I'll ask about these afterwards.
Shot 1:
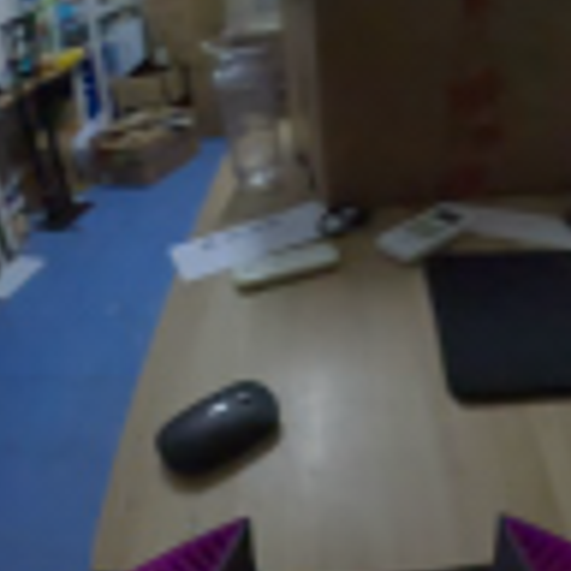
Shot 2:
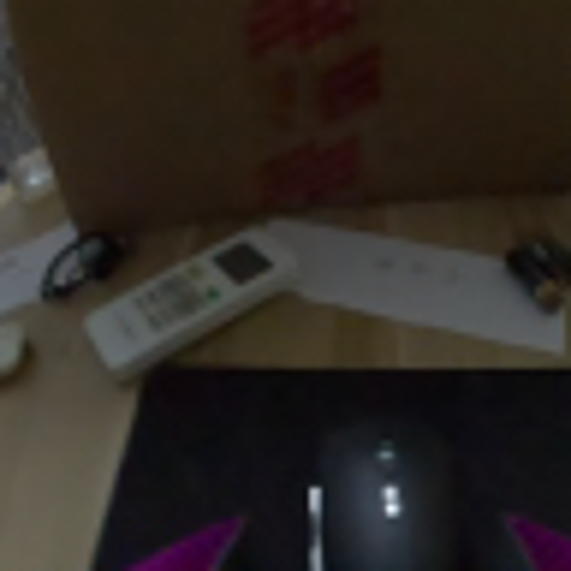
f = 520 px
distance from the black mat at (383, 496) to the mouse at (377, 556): 2 centimeters.
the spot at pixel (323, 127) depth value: 34 centimeters.
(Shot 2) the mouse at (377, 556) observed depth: 15 centimeters.
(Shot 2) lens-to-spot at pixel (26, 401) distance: 28 centimeters.
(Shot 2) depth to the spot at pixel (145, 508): 21 centimeters.
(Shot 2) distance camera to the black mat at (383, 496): 17 centimeters.
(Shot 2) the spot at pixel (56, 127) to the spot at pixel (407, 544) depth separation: 18 centimeters.
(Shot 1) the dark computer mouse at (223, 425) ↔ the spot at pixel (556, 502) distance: 25 centimeters.
